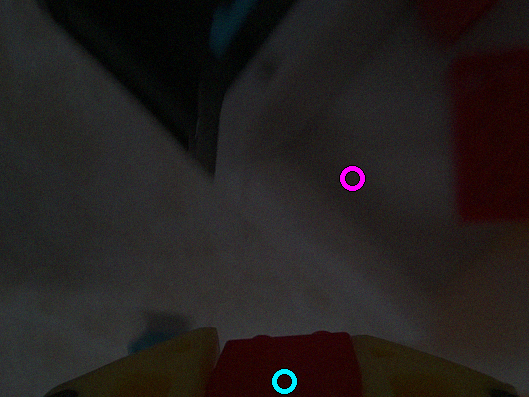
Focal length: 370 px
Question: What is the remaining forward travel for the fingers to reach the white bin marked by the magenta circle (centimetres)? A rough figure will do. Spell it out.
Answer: Ten centimetres

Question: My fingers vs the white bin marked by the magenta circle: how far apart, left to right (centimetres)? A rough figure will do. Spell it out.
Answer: Four centimetres to the right

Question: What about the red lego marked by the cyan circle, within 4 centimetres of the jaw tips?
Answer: Yes

